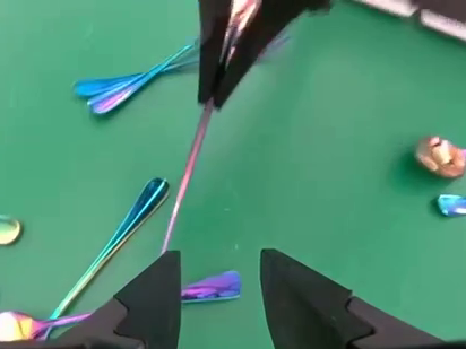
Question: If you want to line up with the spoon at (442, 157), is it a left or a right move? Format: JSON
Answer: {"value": "right"}

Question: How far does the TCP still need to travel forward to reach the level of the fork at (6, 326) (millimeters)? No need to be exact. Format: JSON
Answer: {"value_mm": 95}

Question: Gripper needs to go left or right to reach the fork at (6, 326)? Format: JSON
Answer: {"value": "left"}

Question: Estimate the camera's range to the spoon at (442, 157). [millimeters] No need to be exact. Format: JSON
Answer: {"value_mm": 309}

